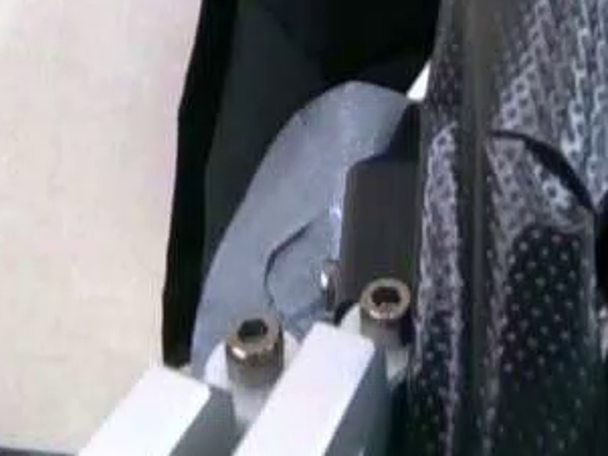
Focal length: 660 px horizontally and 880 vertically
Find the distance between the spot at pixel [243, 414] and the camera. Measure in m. Approx. 0.088 m
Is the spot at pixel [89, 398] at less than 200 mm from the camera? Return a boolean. False
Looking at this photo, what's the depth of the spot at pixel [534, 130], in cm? Approx. 7.8 cm
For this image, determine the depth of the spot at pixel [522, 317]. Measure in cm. Approx. 7.8 cm
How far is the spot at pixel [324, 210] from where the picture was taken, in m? Approx. 0.136 m
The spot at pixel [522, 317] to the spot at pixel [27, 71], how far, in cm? Approx. 30.0 cm
